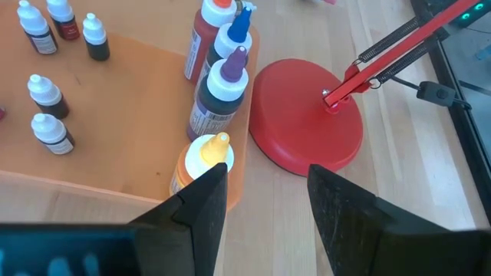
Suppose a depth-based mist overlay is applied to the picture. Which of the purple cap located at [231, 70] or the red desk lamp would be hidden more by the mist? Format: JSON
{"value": "the red desk lamp"}
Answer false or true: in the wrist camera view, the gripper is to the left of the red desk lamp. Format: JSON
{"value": "true"}
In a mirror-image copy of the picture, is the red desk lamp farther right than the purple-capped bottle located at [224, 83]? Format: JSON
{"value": "no"}
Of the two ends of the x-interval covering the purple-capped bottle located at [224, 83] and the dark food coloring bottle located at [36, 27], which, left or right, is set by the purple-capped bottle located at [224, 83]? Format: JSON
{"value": "right"}
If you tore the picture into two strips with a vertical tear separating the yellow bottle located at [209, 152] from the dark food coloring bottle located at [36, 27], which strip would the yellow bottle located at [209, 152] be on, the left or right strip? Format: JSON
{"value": "right"}
